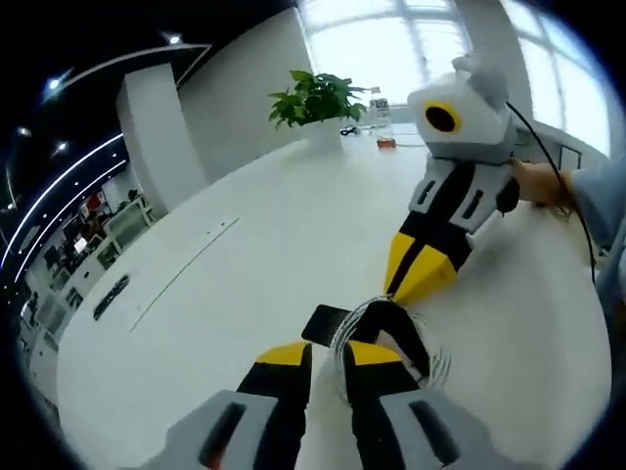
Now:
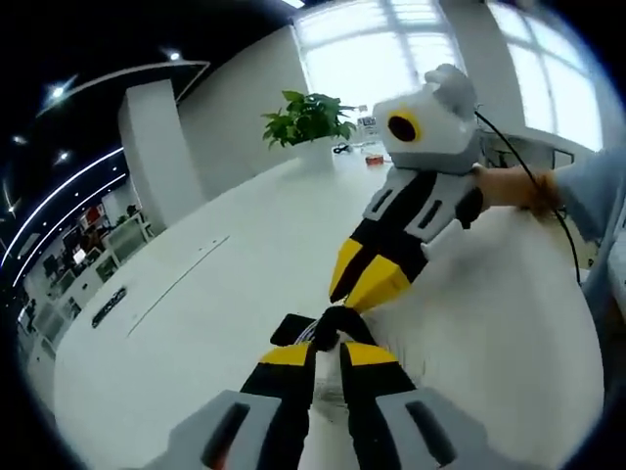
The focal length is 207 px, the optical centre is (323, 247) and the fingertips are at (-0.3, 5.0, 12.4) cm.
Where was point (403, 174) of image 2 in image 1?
[441, 165]
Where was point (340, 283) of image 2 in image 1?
[396, 275]
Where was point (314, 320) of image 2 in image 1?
[349, 312]
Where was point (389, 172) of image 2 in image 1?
[428, 162]
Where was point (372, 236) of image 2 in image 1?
[421, 228]
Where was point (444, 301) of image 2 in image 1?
[474, 294]
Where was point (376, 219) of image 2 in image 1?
[423, 212]
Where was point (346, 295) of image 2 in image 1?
[398, 286]
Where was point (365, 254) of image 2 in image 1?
[415, 246]
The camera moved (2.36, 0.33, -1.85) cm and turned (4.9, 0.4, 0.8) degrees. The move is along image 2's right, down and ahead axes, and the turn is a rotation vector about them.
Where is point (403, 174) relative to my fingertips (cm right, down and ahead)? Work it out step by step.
Match in image 1: (441, 165)
Lens distortion: too large to triangulate
Depth by eye ≈ 16.5 cm
Right of the camera ≈ 7.1 cm
Down from the camera ≈ -6.4 cm
From the fingertips = (right, down, depth) - fingertips = (7.1, -6.4, 16.5) - (-0.3, 5.0, 12.4) = (7.4, -11.4, 4.1) cm
If I closed now, would that point be between the fingertips? no
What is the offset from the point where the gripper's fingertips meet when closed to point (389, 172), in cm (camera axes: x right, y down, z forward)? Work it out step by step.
Match in image 1: (428, 162)
Lens distortion: too large to triangulate
Depth by eye ≈ 18.1 cm
Right of the camera ≈ 6.3 cm
Down from the camera ≈ -7.1 cm
From the fingertips = (right, down, depth) - fingertips = (6.3, -7.1, 18.1) - (-0.3, 5.0, 12.4) = (6.6, -12.1, 5.7) cm
If I closed now, would that point be between the fingertips? no
